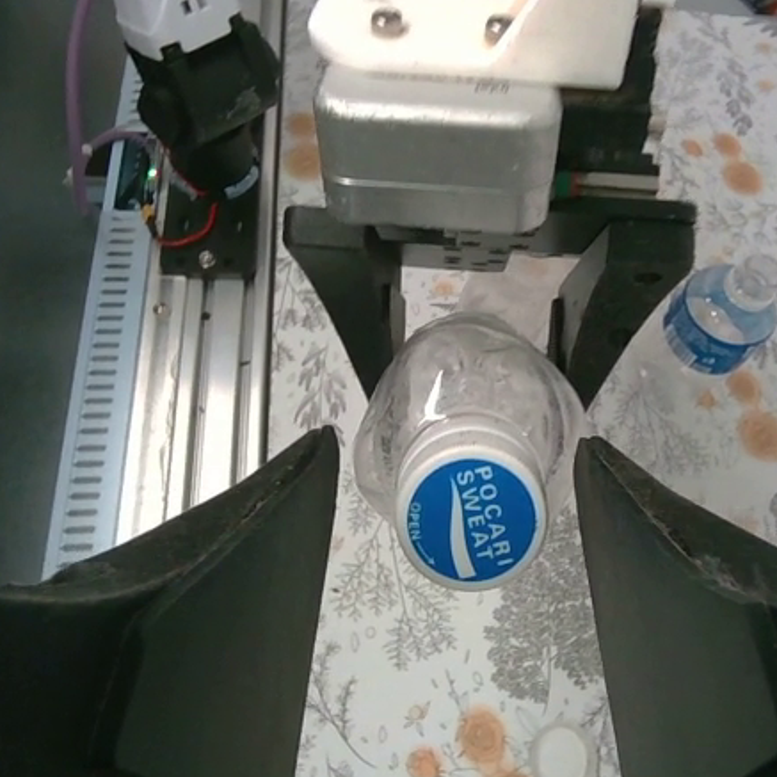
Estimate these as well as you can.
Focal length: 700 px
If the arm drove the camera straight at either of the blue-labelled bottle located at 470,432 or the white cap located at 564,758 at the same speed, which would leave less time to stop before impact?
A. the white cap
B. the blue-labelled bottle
B
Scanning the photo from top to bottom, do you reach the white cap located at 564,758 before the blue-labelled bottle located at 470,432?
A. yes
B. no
B
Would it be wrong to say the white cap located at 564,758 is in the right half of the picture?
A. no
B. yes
A
